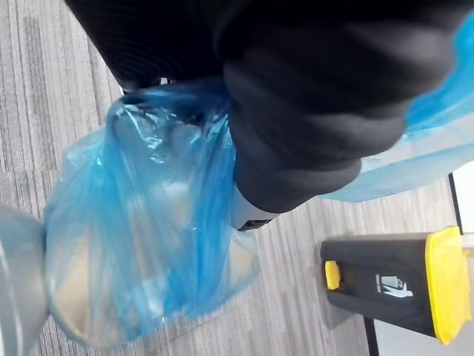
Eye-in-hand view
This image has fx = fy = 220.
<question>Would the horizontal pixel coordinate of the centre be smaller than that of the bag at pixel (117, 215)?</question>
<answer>no</answer>
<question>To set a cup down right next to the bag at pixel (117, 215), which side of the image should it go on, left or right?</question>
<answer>left</answer>
